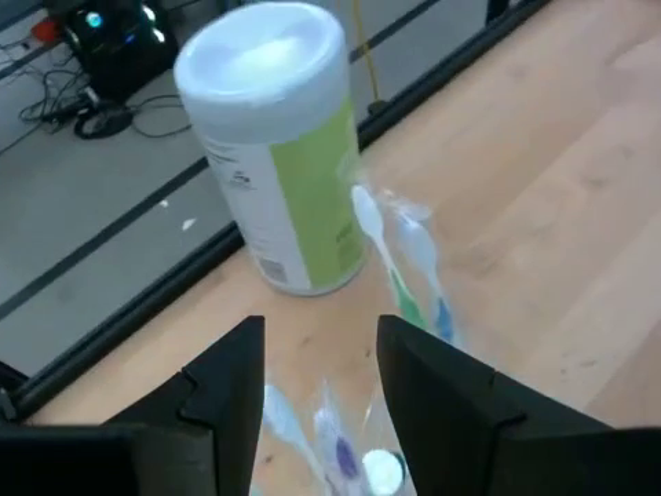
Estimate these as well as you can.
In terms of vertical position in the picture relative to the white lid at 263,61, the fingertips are further down.
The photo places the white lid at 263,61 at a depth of 25.1 centimeters.
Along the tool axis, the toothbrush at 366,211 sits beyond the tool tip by 16.3 centimeters.
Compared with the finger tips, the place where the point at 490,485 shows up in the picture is lower.
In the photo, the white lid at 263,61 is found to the left of the gripper.
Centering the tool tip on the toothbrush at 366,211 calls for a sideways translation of 4.3 centimeters right.
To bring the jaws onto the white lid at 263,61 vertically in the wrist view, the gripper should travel 7.1 centimeters up.
